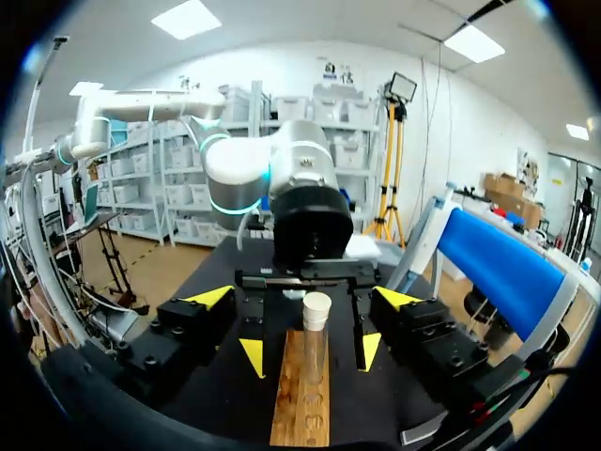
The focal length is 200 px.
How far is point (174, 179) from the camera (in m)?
2.281
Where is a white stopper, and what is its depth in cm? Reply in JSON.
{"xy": [317, 303], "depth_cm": 14.2}
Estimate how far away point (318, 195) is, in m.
0.150
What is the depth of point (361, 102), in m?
1.528
